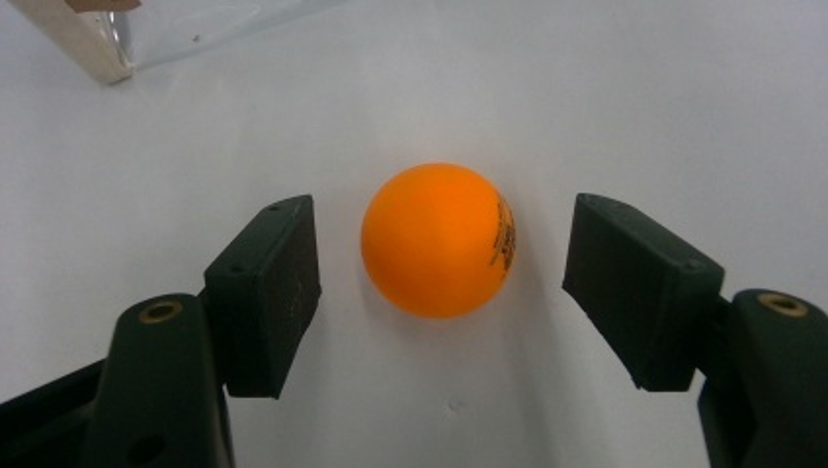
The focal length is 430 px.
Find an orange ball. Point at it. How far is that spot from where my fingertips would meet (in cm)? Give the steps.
Where the fingertips would meet: at (446, 258), depth ≈ 11.2 cm
Orange ball: at (438, 223), depth ≈ 9.8 cm
Ahead = object depth − fingertip depth = 9.8 − 11.2 = -1.4 cm
Right of the fingertips ≈ -0.3 cm
Down from the fingertips ≈ -0.9 cm
Total distance = √(ahead² + right² + down²) = √((-1.4)² + (-0.3)² + (-0.9)²) = 1.7 cm
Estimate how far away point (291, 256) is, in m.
0.084
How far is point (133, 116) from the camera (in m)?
0.143
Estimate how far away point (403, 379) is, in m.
0.126
